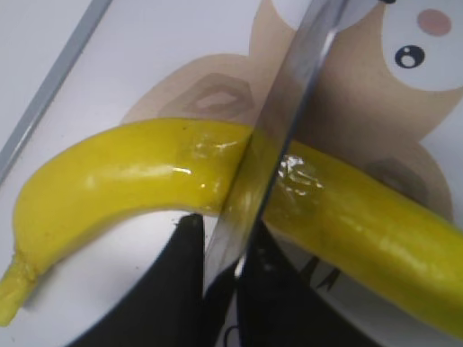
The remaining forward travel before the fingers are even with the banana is 2.9 cm.
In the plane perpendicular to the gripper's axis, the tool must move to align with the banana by 3.2 cm to the left and 1.2 cm up.
